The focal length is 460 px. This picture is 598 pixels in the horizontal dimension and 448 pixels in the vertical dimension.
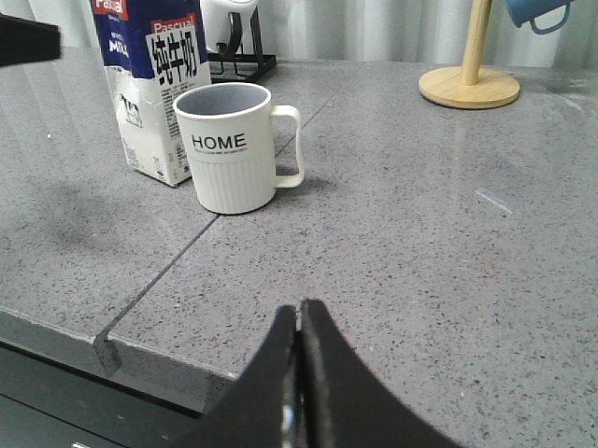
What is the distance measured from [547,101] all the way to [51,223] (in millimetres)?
583

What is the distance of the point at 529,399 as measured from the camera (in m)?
0.251

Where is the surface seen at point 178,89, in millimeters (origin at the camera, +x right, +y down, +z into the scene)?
(-107, -114, 422)

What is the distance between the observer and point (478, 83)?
2.022 ft

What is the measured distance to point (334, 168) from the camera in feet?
1.570

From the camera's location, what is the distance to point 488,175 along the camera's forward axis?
1.463 ft

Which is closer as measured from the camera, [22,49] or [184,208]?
[22,49]

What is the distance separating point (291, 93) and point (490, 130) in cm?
28.0

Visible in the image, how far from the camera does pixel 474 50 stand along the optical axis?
589 mm

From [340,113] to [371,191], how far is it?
19.5cm

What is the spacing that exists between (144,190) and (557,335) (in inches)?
14.71

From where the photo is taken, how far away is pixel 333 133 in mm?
550

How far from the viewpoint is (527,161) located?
463mm

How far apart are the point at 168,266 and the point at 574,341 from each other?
283 millimetres

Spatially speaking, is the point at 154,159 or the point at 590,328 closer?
the point at 590,328

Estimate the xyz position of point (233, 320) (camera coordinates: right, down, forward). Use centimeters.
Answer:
(-4.3, 7.3, 31.2)

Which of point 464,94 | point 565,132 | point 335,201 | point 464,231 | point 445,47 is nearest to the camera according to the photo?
point 464,231

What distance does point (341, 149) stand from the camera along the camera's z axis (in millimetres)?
512

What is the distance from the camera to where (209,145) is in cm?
37.1

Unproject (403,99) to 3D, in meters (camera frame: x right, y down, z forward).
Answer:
(0.144, -0.154, 0.622)

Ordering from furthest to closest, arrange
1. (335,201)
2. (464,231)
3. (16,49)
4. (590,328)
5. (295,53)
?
(295,53)
(335,201)
(464,231)
(16,49)
(590,328)

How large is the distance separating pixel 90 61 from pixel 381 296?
0.802 meters
